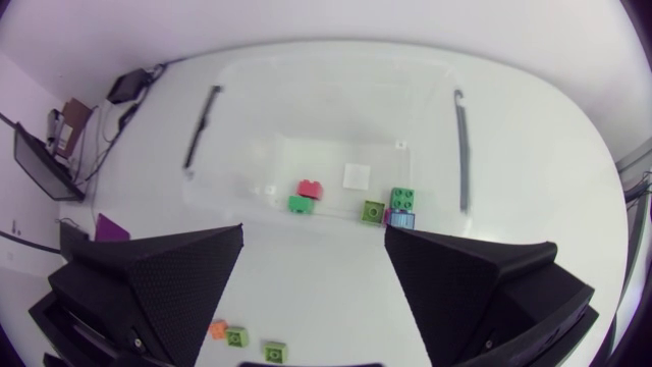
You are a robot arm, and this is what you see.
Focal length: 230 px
which farther pixel (x=207, y=244) or pixel (x=215, y=355): pixel (x=215, y=355)
nearest to cam (pixel (x=308, y=324)|pixel (x=192, y=88)): pixel (x=308, y=324)
sensor-to-pixel (x=174, y=130) distance (metres): 0.507
pixel (x=162, y=151) camera distance (metres): 0.494
pixel (x=286, y=175) distance from viewpoint (metres): 0.394
dist pixel (x=207, y=244) to pixel (x=215, y=355) (metres): 0.427
